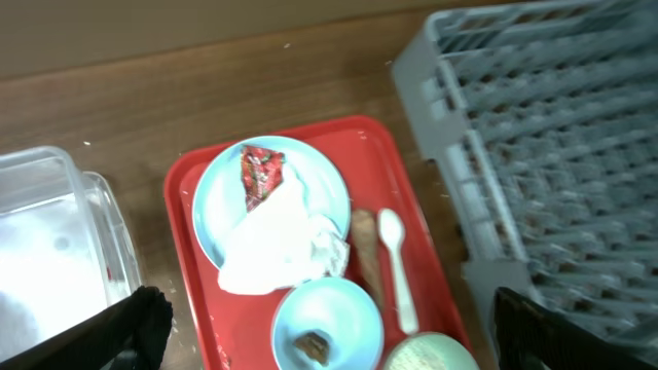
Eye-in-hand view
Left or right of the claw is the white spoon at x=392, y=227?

right

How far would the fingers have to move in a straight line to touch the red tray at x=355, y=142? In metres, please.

0.377 meters

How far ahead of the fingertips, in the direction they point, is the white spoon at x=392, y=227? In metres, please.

0.296 meters

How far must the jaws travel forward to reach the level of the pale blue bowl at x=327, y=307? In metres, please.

0.216 meters

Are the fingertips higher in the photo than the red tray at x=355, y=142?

no

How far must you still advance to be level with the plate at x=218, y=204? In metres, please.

0.272 meters

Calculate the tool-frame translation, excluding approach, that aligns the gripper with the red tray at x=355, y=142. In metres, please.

right: 0.035 meters / down: 0.076 meters

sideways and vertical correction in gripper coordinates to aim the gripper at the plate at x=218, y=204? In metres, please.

left: 0.131 meters / down: 0.120 meters

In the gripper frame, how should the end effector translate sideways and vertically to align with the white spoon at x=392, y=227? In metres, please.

right: 0.081 meters / down: 0.168 meters

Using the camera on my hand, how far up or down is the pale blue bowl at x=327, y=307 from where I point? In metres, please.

down: 0.227 meters

